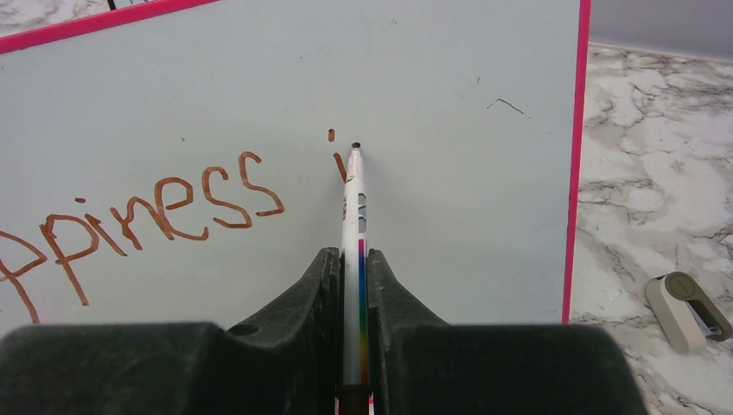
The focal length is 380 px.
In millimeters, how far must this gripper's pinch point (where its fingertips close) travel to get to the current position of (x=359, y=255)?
13

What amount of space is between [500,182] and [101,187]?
0.22m

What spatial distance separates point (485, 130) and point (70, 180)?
0.712 feet

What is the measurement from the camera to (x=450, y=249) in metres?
0.24

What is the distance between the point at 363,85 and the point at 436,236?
0.10 metres

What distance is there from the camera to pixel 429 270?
0.25m

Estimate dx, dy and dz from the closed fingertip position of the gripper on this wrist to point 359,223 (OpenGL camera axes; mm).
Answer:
(1, 14, -2)

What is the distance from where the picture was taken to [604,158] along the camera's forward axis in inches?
16.11

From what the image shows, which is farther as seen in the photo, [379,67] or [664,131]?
[664,131]

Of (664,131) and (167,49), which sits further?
(664,131)

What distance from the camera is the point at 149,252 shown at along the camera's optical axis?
20.9 centimetres

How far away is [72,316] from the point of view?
0.22 meters

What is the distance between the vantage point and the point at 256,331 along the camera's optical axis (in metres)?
0.07

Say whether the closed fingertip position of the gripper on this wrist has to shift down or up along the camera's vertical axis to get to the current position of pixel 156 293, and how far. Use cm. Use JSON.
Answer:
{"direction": "down", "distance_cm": 3.1}

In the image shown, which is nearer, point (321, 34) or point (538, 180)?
point (321, 34)

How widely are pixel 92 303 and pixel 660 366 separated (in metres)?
0.44

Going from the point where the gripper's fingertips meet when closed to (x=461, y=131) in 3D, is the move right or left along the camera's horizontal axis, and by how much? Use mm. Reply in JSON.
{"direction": "right", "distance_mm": 56}

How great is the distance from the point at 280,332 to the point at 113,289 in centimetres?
19.6

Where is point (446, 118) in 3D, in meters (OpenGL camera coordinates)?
(0.042, 0.049, -0.202)

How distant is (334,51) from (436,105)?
0.196 feet

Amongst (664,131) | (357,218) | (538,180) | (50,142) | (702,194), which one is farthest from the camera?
(664,131)

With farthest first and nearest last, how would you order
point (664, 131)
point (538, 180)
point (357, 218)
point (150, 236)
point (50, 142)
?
point (664, 131) → point (538, 180) → point (150, 236) → point (50, 142) → point (357, 218)

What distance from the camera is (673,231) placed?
37.3 cm

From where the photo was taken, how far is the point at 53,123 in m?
0.17

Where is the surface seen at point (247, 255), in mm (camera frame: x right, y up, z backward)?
(-71, -26, -220)

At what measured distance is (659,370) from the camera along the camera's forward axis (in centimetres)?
32.4

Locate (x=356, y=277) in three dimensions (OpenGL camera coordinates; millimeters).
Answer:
(-4, -23, -127)
